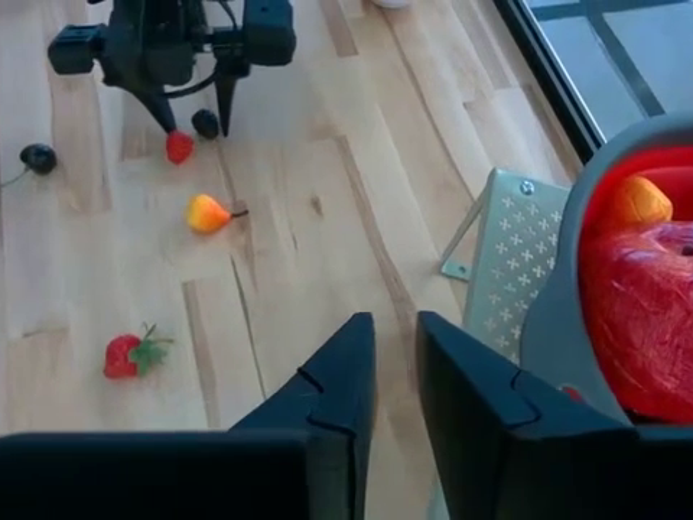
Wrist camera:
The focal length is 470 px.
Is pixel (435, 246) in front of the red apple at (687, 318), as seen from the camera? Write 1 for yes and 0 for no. 0
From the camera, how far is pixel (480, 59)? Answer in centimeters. 51.0 cm
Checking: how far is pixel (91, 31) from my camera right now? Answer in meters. 0.368 m
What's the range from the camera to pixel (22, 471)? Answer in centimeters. 3.6 cm
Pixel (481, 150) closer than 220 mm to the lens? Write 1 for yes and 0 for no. 0
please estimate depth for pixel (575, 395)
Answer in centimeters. 16.5 cm
